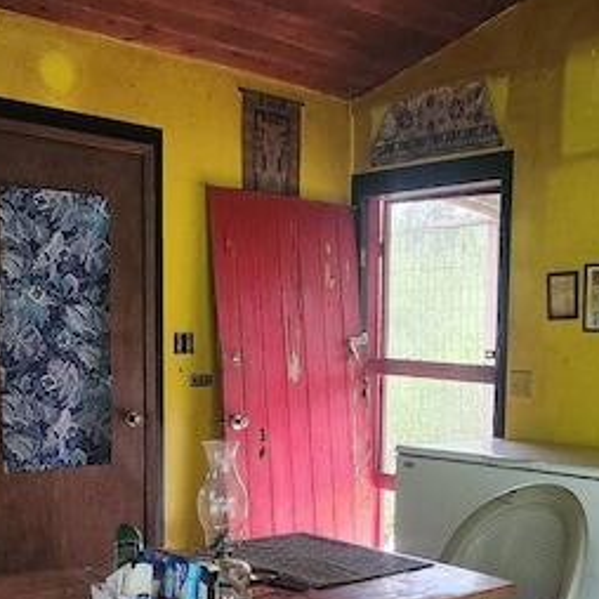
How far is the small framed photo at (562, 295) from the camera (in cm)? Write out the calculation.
Opposite edges: (562, 270), (562, 320)
True size ≈ 20.2 cm
Size in pixels = 320 - 270 = 50 px
Focal length ≈ 990 px
Depth = focal length × true size / size in pixels = 990 × 20.2 / 50 = 400.0 cm
